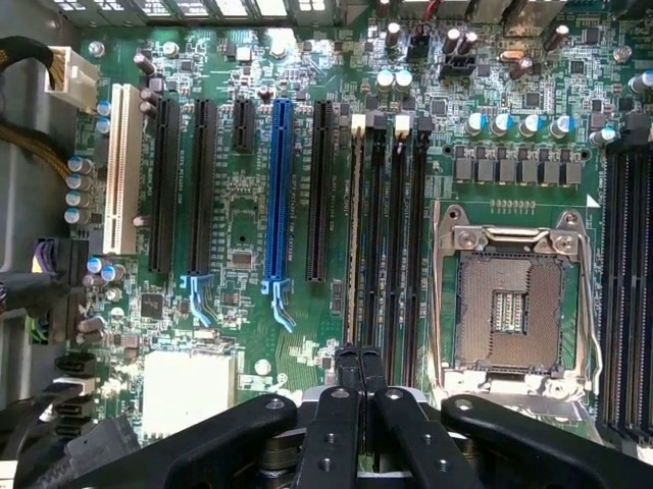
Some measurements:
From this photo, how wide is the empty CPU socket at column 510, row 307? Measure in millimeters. The estimated width of the empty CPU socket at column 510, row 307 is 49 mm.
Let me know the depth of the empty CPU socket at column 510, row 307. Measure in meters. The empty CPU socket at column 510, row 307 sits 0.196 m from the camera.
